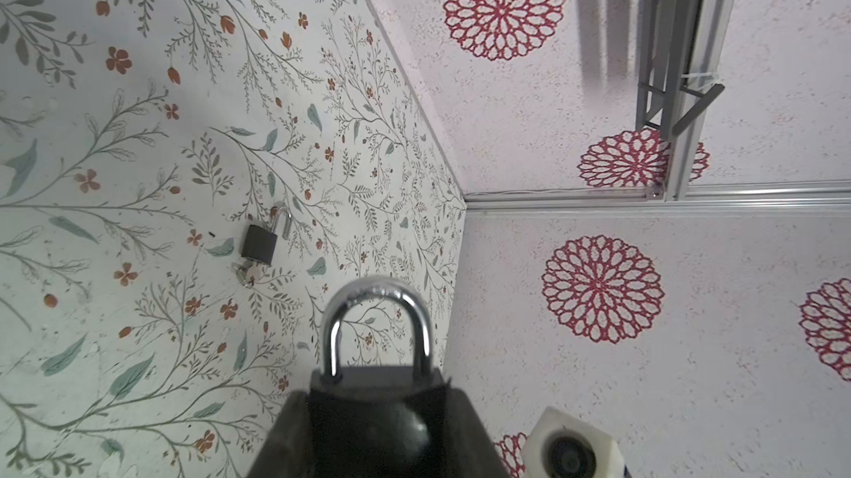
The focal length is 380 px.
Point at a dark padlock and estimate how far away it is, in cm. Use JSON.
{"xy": [375, 407], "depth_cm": 8.4}
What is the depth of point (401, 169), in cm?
62.4
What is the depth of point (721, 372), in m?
0.62
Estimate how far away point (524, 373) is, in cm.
74.2
